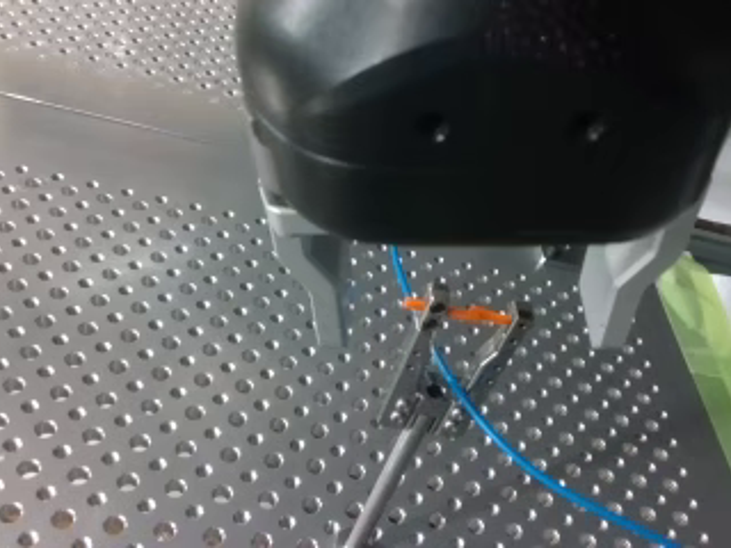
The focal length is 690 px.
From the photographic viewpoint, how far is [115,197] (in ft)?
1.417

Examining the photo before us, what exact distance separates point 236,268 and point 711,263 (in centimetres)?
39.1

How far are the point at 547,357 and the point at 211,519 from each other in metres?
0.225

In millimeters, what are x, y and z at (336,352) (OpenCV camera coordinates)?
(-16, 44, 386)

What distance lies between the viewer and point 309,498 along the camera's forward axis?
0.323m

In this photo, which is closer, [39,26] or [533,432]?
[533,432]

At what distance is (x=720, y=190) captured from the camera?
0.640 meters

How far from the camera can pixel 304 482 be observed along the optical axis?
0.326 meters

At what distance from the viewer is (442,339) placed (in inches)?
16.31

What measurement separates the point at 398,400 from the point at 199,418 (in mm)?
148

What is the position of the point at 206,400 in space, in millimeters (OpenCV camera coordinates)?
(-78, 62, 346)

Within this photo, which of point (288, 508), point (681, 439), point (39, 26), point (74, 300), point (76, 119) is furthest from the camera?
point (39, 26)

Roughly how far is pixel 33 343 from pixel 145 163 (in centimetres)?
15.7

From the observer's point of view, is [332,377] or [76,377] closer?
[76,377]

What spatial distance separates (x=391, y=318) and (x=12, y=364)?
19.6 centimetres

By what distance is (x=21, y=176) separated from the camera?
0.425 m

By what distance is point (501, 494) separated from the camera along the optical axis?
34.6 cm

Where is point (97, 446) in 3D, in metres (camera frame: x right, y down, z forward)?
(-0.118, 0.077, 0.317)

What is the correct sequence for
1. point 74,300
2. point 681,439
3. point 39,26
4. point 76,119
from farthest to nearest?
point 39,26 → point 76,119 → point 681,439 → point 74,300

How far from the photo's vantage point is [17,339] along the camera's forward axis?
346 millimetres

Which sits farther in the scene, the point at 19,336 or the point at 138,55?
the point at 138,55

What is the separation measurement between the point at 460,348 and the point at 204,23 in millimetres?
375

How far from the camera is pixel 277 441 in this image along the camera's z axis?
338 millimetres
